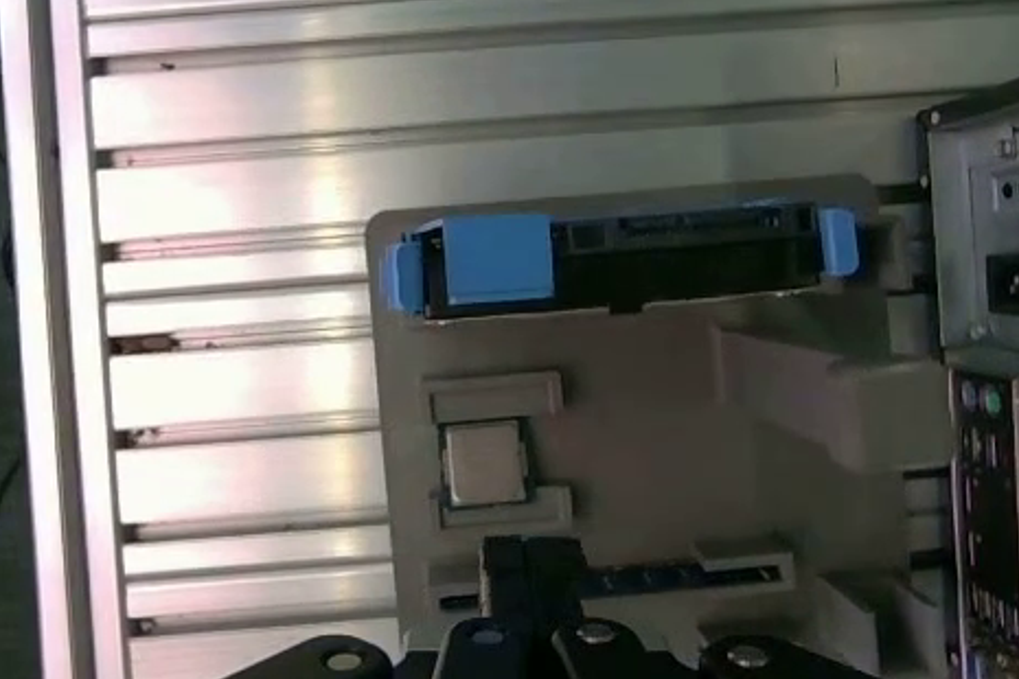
Q1. Grasp planning: width of the square silver chip, in millimetres? Leave out the unit.
A1. 35

Q2. I want to know how far the square silver chip is from the camera. [millimetres] Leave out the unit.
A2. 353

